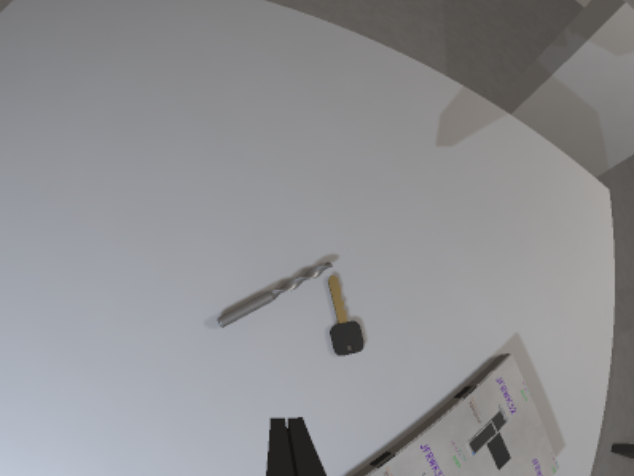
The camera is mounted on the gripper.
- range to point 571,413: 30.2 cm
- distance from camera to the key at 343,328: 26.5 cm
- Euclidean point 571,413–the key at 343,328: 25.1 cm
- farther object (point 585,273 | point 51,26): Point 585,273
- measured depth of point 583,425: 30.3 cm
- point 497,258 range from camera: 32.9 cm
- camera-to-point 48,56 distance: 28.4 cm
